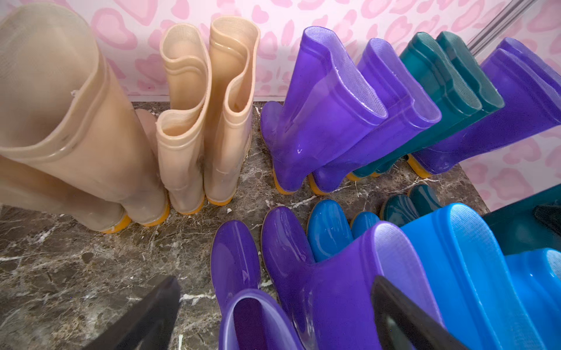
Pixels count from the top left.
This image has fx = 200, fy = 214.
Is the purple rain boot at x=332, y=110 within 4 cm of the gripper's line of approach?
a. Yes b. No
b
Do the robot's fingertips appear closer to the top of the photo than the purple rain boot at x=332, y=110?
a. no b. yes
a
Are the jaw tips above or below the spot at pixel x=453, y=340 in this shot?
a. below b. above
b
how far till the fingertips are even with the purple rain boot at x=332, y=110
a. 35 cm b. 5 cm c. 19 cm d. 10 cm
c
